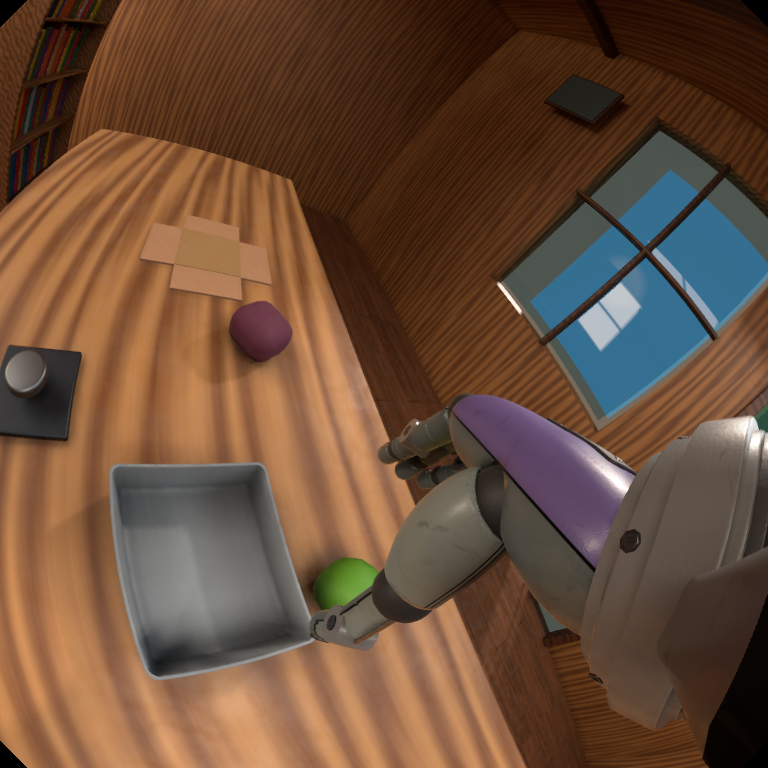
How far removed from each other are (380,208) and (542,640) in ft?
13.320

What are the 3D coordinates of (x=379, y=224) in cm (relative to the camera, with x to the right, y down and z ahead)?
(-4.7, -166.0, 300.3)

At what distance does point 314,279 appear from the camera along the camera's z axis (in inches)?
20.38

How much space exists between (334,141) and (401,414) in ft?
9.127

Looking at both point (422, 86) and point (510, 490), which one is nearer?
point (510, 490)

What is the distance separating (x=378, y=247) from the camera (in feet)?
9.788

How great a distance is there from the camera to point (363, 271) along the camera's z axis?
9.377 ft

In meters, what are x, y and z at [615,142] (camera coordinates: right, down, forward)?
(1.554, -1.621, 1.261)

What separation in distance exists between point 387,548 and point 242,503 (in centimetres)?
15.5

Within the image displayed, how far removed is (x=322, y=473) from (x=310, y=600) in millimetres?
129

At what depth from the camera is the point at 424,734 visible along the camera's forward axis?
0.553 ft

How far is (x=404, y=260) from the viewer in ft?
8.845

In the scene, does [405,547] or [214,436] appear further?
[214,436]

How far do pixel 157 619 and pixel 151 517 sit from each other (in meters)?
0.079

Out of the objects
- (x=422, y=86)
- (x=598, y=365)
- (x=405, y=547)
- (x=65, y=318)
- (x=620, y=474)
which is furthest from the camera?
(x=422, y=86)

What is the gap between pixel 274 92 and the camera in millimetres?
1860

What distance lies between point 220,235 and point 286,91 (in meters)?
2.892

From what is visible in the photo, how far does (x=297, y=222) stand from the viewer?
0.617 m

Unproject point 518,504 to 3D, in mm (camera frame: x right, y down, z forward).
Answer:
(31, 27, 64)

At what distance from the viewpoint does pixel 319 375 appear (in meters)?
0.392

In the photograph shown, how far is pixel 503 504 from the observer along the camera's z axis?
69 mm

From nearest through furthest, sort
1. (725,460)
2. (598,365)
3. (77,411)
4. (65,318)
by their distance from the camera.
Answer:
(725,460) < (77,411) < (65,318) < (598,365)

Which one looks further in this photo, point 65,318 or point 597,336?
point 597,336
